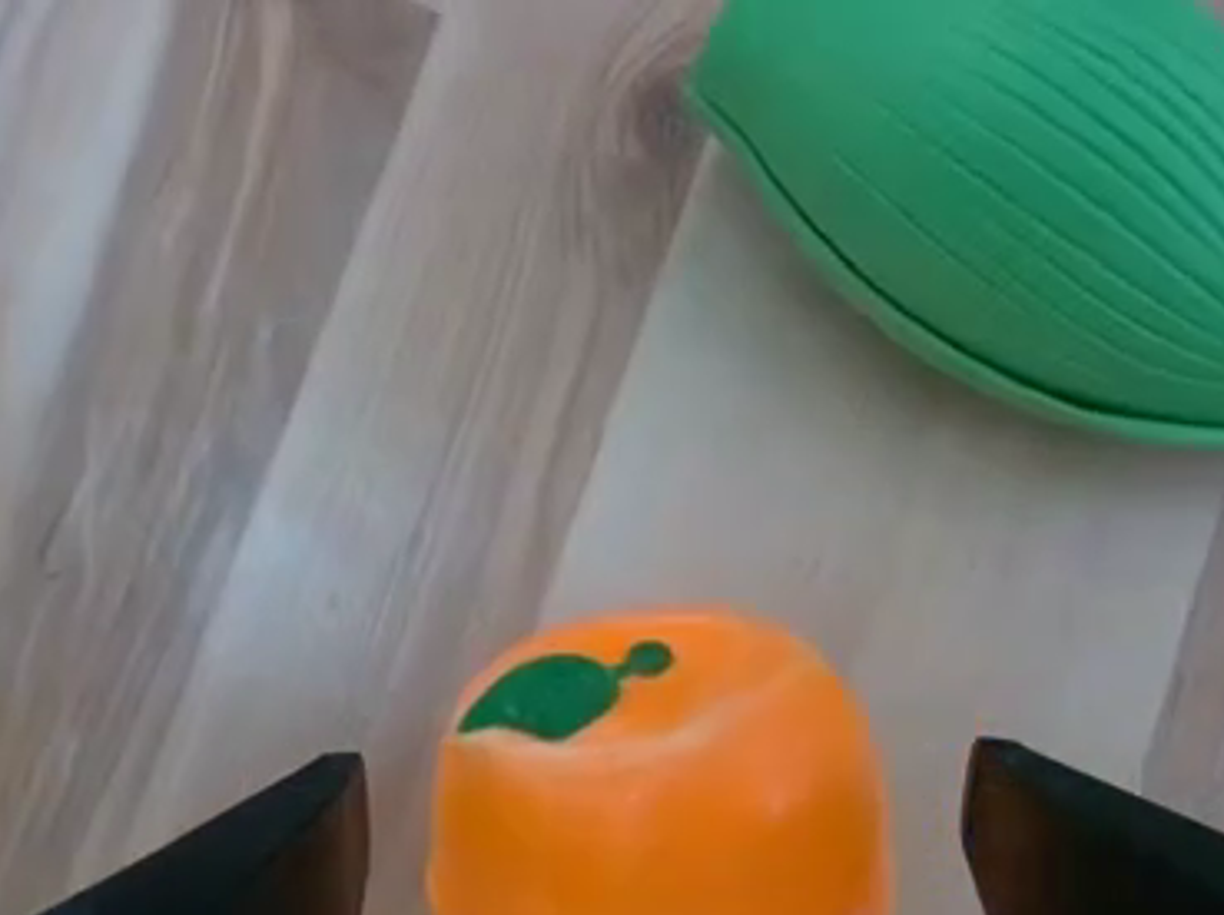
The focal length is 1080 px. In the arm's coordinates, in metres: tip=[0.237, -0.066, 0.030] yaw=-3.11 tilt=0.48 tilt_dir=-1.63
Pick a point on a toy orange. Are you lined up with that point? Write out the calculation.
Toy orange: pixel (658, 880)
Where the gripper would land: (660, 795)
Offset right in the picture ≈ -0.001 m
Offset up in the picture ≈ -0.008 m
Picture right, in the arm's axes = (cos(yaw), sin(yaw)) = (cos(-3.11), sin(-3.11)) = (-1.000, -0.032)
Picture up, in the arm's axes = (-sin(yaw), cos(yaw)) = (0.032, -1.000)
Move = offset right * picture right + offset up * picture up = -0.001 * (-1.000, -0.032) + (-0.008) * (0.032, -1.000) = (0.001, 0.008) m
Goal = tip + move = (0.237, -0.066) + (0.001, 0.008) = (0.238, -0.058) m
Length of the move = sqrt(0.001^2 + 0.008^2) = 0.008 m
Lined up (within 0.02 m)? 0.008 < 0.02, so yes
